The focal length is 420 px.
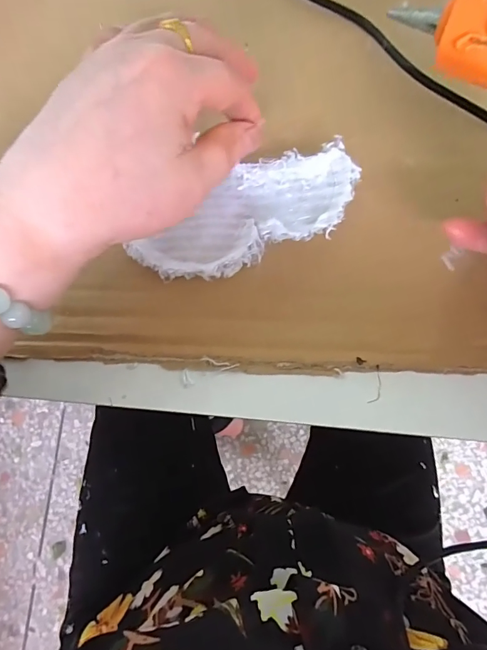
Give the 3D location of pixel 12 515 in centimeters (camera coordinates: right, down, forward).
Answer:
(-53.3, 44.0, 97.2)

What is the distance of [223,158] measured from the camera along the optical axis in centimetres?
19.3

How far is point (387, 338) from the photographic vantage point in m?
0.23

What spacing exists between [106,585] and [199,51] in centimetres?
41.3

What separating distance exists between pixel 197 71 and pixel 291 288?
4.48 inches

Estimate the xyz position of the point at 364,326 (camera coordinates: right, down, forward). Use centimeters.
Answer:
(6.5, 0.1, 22.6)

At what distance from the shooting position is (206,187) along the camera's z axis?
0.18 metres

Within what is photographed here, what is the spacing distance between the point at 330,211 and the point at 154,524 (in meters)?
0.31

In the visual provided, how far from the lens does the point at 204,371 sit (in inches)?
9.06

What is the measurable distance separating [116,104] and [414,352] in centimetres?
18.2

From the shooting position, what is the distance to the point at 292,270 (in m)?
0.24

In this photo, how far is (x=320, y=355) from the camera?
0.742 feet

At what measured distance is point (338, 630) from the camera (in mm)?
196

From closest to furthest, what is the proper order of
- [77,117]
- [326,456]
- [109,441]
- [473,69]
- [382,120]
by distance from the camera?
[77,117], [473,69], [382,120], [109,441], [326,456]

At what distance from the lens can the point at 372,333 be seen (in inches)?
8.88

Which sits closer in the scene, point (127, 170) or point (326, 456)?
point (127, 170)

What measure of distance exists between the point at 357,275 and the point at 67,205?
0.499ft

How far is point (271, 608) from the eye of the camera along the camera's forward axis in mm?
203

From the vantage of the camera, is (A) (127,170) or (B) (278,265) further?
(B) (278,265)

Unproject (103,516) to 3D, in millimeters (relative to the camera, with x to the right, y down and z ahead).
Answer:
(-133, 182, 399)

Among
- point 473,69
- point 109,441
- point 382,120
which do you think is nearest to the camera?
point 473,69

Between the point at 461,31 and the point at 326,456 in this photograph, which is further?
the point at 326,456
